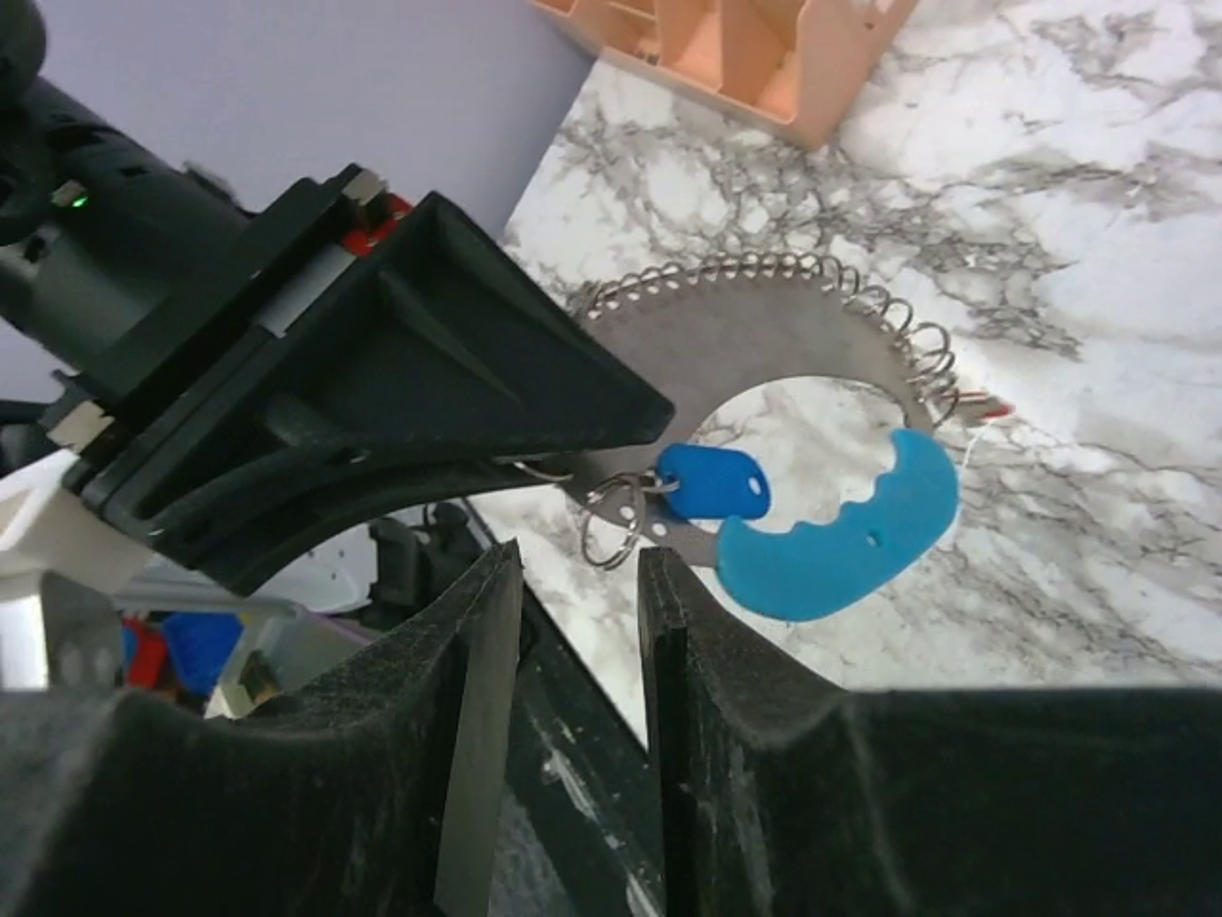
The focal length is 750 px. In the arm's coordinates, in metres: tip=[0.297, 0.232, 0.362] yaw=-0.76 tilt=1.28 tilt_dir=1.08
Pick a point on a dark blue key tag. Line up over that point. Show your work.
Dark blue key tag: at (722, 486)
Where the gripper would land: (752, 586)
Gap right in the image ≈ -0.004 m
Gap up in the image ≈ 0.026 m
Image right, in the arm's axes = (cos(yaw), sin(yaw)) = (cos(-0.76), sin(-0.76)) = (0.725, -0.689)
Image up, in the arm's axes = (-sin(yaw), cos(yaw)) = (0.689, 0.725)
Move = gap right · image right + gap up · image up = -0.004 · (0.725, -0.689) + 0.026 · (0.689, 0.725) = (0.015, 0.022) m
Target = tip + move = (0.297, 0.232) + (0.015, 0.022) = (0.312, 0.254) m
Length of the move = √(0.015² + 0.022²) = 0.027 m
Lined up to begin with (within 0.02 m)? 0.027 ≥ 0.02, so no
